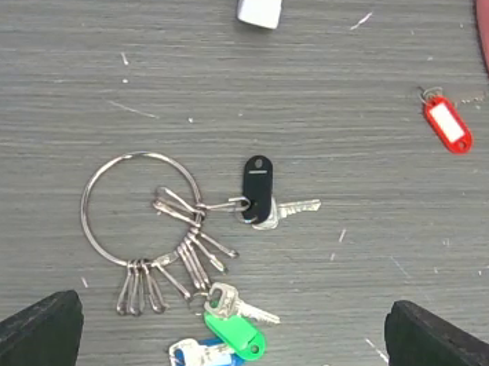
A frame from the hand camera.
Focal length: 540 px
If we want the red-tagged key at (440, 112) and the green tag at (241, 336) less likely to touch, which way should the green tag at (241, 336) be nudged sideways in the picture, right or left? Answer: left
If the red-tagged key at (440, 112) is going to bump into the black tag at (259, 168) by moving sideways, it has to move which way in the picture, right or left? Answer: left
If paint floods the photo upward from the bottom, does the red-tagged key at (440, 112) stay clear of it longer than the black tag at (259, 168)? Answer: yes
